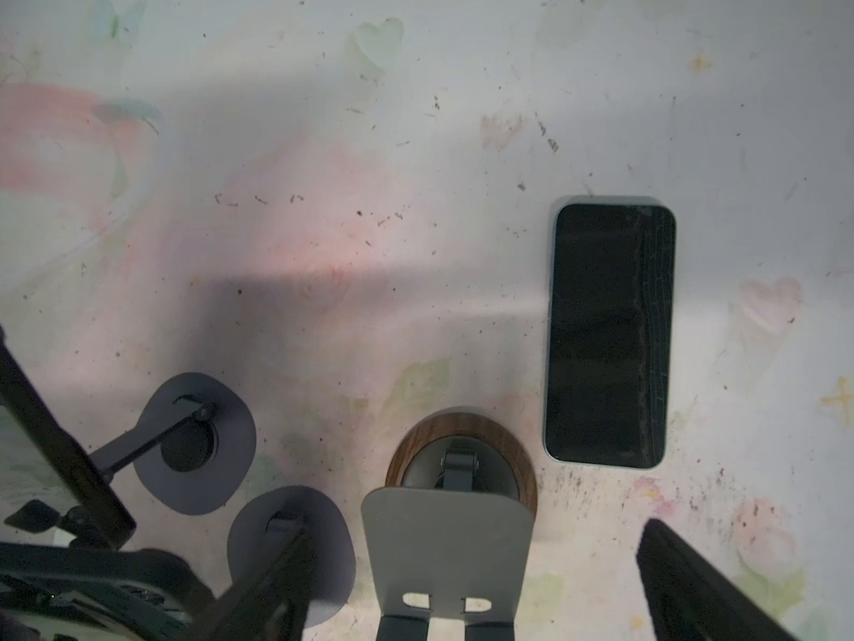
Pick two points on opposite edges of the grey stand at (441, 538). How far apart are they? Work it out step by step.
True size ≈ 7.0 cm
Endpoints: (366, 538), (530, 538)
Size in the image = 530 − 366 = 164 px
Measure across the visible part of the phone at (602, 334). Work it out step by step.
True size ≈ 7.1 cm
Endpoints: (549, 332), (670, 337)
Size in the image = √((670 − 549)² + (337 − 332)²) = 121 px
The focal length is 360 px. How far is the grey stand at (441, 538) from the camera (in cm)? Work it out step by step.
Depth = focal length × true size / size in the image = 360 × 7.0 / 164 = 15.4 cm
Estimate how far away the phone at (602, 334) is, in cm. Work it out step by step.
Depth = focal length × true size / size in the image = 360 × 7.1 / 121 = 21.1 cm
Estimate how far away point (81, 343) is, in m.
0.251
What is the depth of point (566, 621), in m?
0.219
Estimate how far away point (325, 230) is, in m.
0.242
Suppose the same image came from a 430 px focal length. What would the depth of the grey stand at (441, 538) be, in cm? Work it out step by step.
Depth = focal length × true size / size in the image = 430 × 7.0 / 164 = 18.4 cm
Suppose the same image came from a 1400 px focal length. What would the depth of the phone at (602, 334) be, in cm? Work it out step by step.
Depth = focal length × true size / size in the image = 1400 × 7.1 / 121 = 82.1 cm
